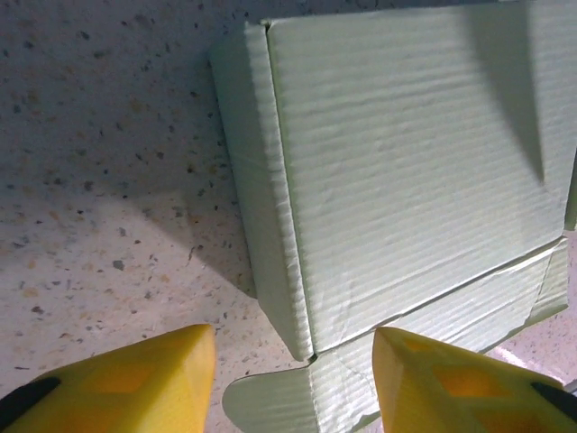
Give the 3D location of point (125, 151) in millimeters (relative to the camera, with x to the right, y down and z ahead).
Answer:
(-53, -21, 114)

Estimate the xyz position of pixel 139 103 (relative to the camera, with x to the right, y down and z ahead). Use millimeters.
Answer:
(-48, -36, 112)

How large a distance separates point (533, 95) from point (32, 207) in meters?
0.17

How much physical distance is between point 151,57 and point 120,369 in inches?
3.59

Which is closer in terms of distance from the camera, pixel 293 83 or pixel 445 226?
pixel 293 83

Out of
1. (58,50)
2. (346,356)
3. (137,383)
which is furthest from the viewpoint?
(346,356)

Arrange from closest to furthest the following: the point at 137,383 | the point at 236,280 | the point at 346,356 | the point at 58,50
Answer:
the point at 137,383
the point at 58,50
the point at 346,356
the point at 236,280

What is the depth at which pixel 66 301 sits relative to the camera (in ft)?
0.38

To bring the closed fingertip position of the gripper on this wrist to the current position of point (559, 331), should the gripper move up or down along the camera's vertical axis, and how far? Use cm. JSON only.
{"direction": "down", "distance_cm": 5.7}

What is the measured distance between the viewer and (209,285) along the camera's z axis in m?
0.14

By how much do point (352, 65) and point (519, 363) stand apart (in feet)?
0.89

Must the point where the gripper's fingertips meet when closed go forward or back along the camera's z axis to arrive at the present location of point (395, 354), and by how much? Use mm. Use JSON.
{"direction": "back", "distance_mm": 20}

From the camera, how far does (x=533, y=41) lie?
121 mm

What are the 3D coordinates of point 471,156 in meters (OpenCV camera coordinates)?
(0.064, -0.021, 0.122)

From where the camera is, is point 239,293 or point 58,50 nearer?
point 58,50

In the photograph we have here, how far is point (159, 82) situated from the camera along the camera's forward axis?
113 millimetres

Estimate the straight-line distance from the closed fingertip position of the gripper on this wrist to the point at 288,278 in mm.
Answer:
19

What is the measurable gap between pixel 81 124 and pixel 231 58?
51 millimetres

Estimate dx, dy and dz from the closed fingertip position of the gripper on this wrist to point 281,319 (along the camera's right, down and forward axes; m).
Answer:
(-0.004, 0.001, 0.026)

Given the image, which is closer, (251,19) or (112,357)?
(112,357)

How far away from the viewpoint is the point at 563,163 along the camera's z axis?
0.15m

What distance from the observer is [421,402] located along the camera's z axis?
0.06 m

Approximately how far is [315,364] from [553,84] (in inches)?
5.44

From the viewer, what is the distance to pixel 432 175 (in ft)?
0.38

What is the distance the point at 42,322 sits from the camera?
115mm

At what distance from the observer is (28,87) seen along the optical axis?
9.9cm

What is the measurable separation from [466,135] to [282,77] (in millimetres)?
70
